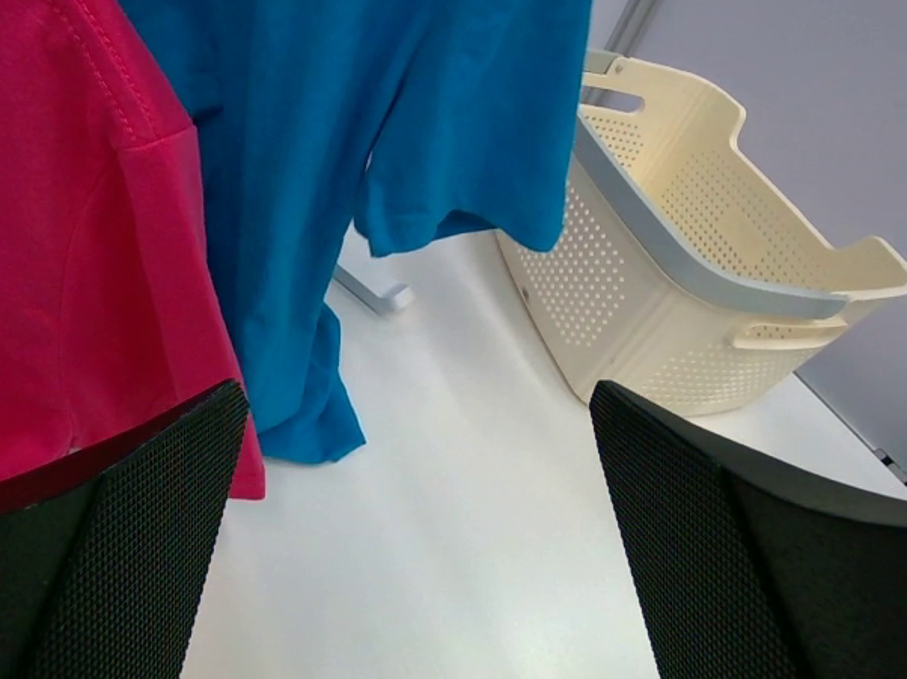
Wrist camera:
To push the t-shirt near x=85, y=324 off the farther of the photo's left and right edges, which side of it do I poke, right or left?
Left.
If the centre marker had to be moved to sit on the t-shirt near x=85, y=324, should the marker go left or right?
Left.
